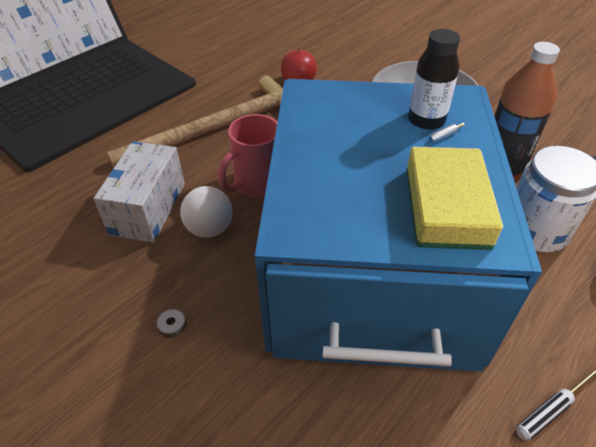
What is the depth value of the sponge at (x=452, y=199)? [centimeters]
44.6 centimeters
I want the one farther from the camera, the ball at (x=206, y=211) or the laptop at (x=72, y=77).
the laptop
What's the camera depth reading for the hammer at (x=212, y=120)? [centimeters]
81.9 centimeters
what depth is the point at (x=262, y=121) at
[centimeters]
71.3 centimeters
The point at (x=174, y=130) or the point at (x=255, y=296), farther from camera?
the point at (x=174, y=130)
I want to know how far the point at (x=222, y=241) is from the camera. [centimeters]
67.8 centimeters
